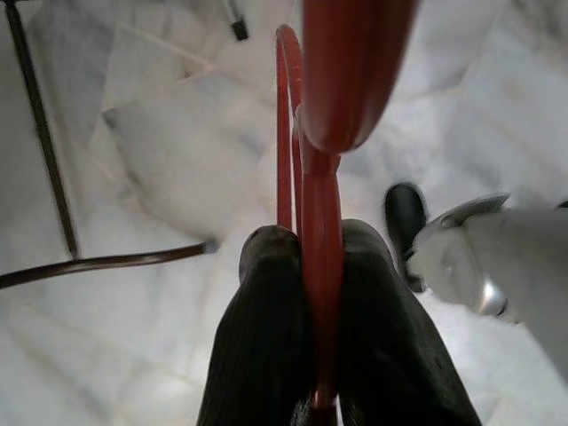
> Does the camera see the spot at 232,76 from a shorter distance than the spot at 457,216? (yes/no)
no
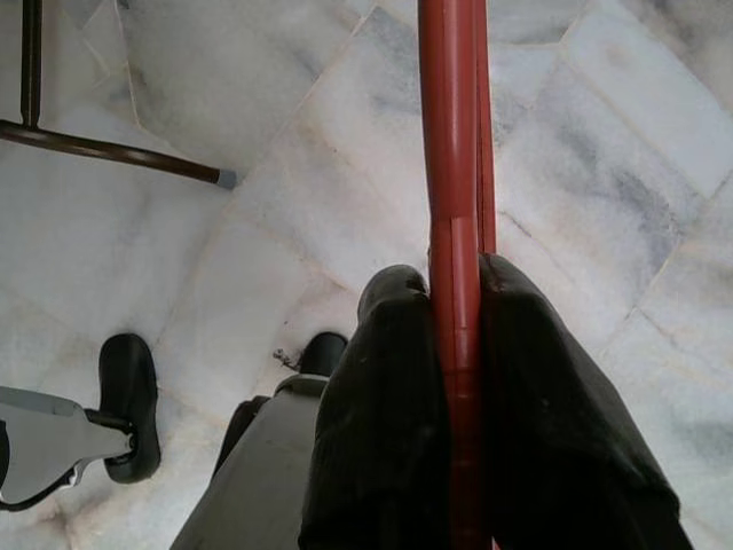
> Does the camera see the spot at 56,374 from a shorter distance than the spot at 455,238? (yes/no)
no
